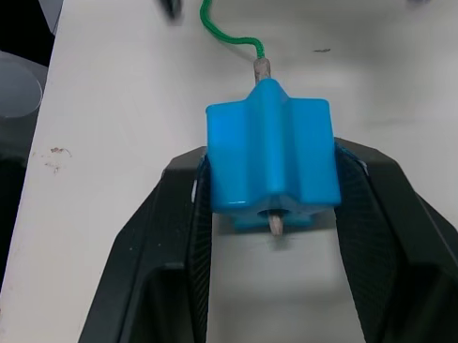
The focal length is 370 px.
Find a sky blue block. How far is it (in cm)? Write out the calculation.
Pixel: (272, 154)
Edges: (262, 80), (277, 209)
Span in the image = sqrt((277 - 262)^2 + (209 - 80)^2) = 130 px
Actual span ≈ 3.0 cm
Depth = focal length * actual span / span in the image = 370 * 3.0 / 130 = 8.5 cm
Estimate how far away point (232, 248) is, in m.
0.092
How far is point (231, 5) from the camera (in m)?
0.134
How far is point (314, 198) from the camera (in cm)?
8.1
